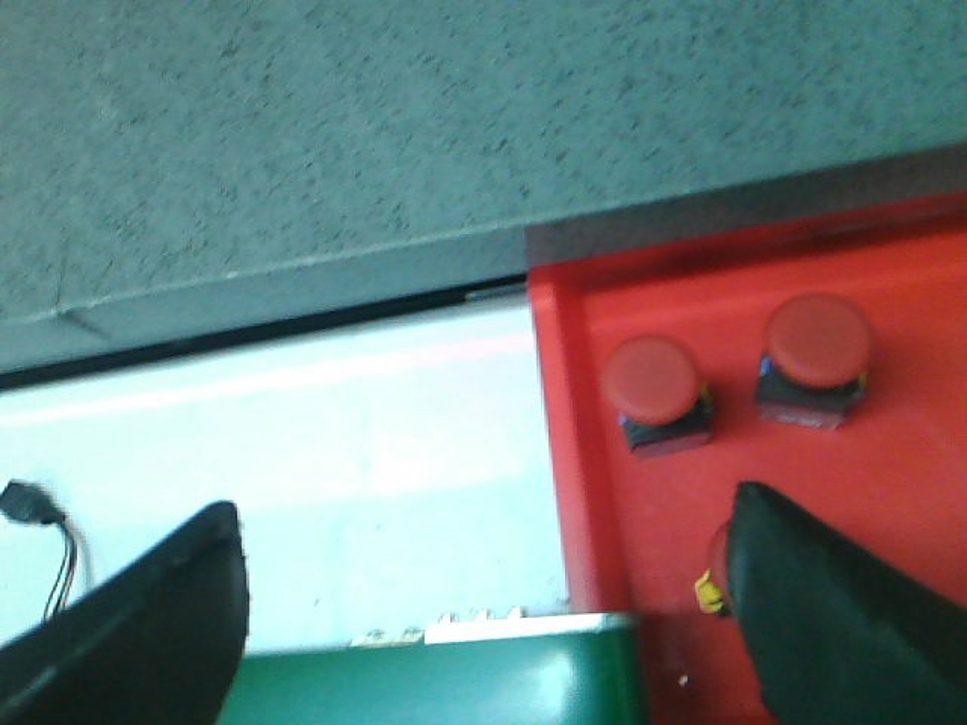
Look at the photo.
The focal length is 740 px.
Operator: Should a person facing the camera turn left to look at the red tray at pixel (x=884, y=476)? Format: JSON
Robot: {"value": "yes"}
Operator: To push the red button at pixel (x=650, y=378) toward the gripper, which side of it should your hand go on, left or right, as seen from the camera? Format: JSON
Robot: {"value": "right"}
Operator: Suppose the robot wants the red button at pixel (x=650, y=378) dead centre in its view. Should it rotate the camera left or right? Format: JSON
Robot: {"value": "right"}
